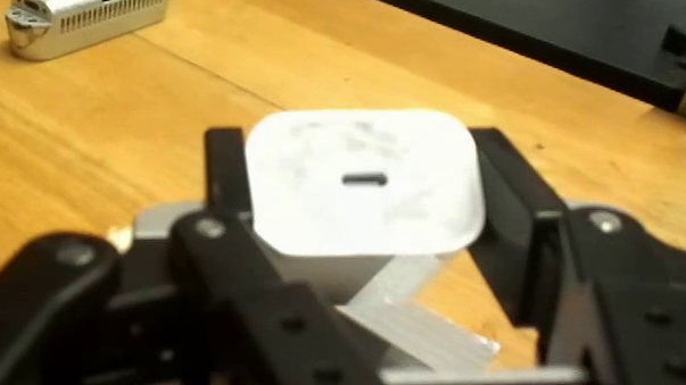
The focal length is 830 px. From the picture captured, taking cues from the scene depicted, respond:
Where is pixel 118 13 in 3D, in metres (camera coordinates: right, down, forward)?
(-0.096, -0.077, 0.347)

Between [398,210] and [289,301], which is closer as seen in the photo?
[289,301]

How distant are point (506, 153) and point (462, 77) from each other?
22.9 centimetres

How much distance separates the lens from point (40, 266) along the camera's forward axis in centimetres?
10.8

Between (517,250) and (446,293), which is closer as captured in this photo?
(517,250)

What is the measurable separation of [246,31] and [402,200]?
25.8 cm

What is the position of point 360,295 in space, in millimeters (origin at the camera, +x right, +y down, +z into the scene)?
(3, 19, 154)

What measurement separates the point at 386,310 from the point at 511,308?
22mm

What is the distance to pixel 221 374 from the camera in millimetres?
103

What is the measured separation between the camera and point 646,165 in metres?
0.34

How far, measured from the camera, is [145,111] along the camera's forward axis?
1.001 feet

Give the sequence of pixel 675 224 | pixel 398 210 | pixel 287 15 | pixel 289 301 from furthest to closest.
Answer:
pixel 287 15 → pixel 675 224 → pixel 398 210 → pixel 289 301

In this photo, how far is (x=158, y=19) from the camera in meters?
0.38

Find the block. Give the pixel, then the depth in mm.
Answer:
(365, 184), 147 mm

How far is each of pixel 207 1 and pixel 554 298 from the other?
30.9 cm

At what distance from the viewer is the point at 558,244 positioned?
13.7 cm

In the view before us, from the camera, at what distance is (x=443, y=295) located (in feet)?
0.81

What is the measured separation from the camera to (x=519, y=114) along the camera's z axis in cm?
36.1
